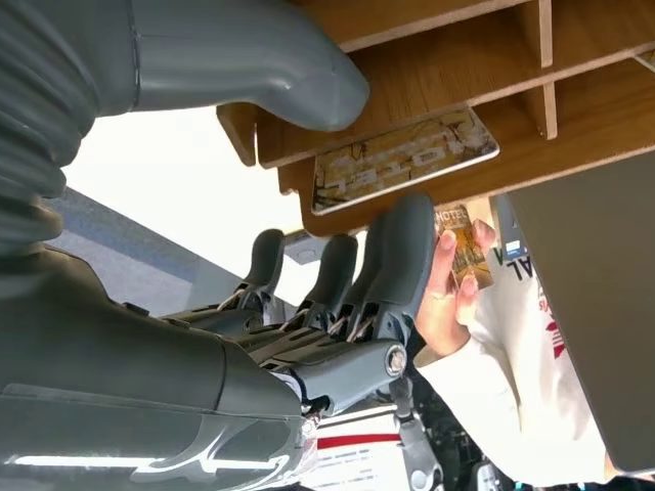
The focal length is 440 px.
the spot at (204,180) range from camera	0.377 m
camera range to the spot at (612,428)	0.216 m
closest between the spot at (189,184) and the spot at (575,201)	the spot at (575,201)
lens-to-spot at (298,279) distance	0.578 m
